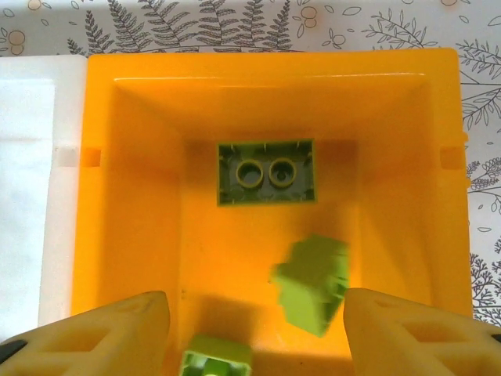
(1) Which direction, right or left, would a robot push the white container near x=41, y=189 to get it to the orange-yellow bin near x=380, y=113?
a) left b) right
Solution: b) right
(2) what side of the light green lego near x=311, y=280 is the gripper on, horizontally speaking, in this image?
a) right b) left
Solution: b) left
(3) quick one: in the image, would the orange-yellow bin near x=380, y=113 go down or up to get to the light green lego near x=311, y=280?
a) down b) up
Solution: a) down
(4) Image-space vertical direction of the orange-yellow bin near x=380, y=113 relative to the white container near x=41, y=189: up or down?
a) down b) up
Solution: b) up
